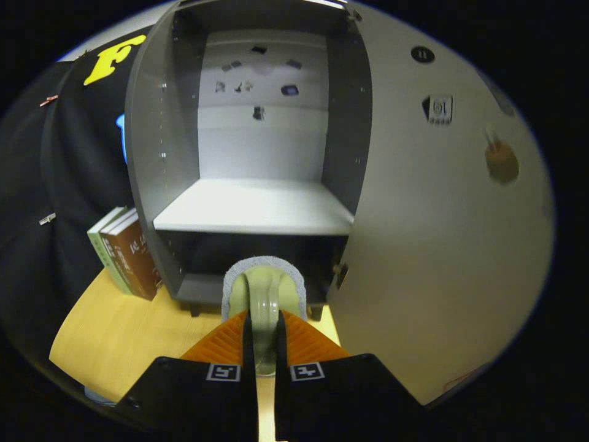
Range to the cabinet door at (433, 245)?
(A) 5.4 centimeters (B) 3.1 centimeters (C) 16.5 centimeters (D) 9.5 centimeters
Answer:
C
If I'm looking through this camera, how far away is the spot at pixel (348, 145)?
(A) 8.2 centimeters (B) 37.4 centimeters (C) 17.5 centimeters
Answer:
B
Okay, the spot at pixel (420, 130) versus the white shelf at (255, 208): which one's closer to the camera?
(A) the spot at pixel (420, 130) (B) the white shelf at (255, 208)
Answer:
A
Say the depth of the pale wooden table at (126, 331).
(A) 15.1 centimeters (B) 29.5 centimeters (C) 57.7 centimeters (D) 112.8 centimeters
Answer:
B
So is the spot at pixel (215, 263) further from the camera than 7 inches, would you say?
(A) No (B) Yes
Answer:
B
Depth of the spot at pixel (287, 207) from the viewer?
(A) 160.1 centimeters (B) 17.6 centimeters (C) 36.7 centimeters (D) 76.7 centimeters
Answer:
C
